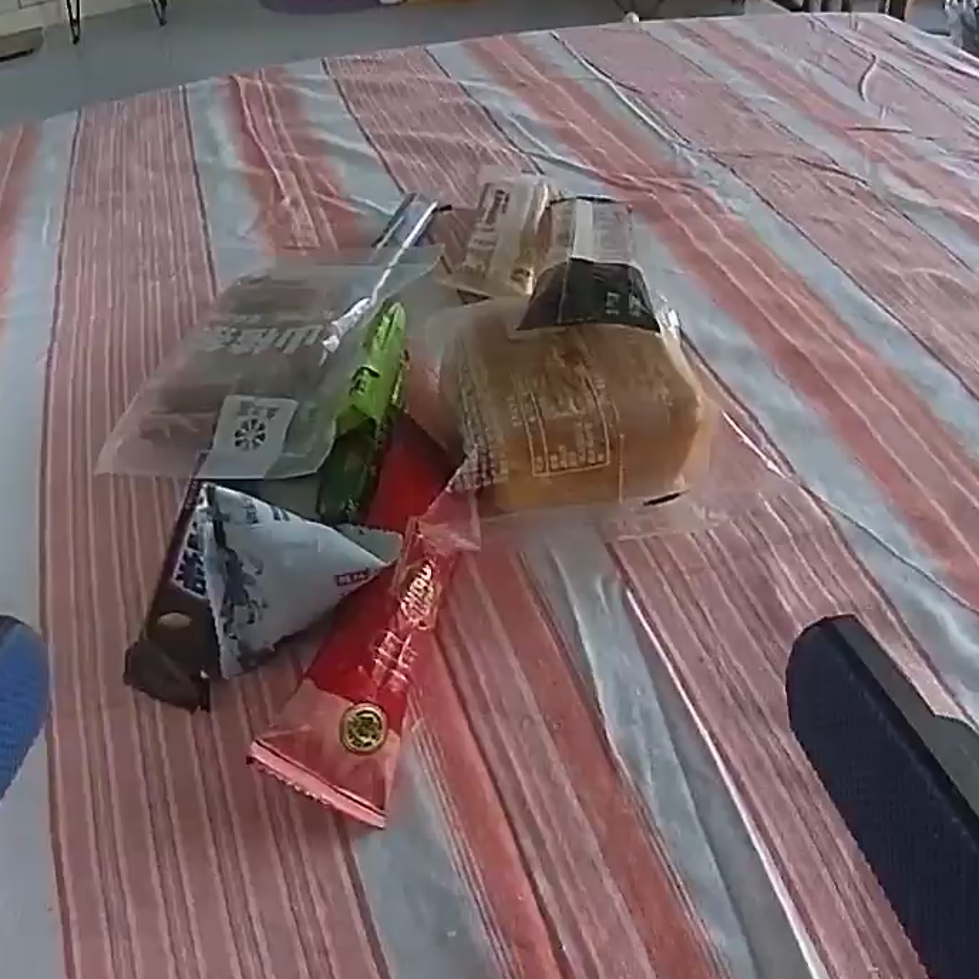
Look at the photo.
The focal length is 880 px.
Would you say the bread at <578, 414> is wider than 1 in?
yes

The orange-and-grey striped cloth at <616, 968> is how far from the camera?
6.9 in

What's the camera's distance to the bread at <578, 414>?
10.1 in

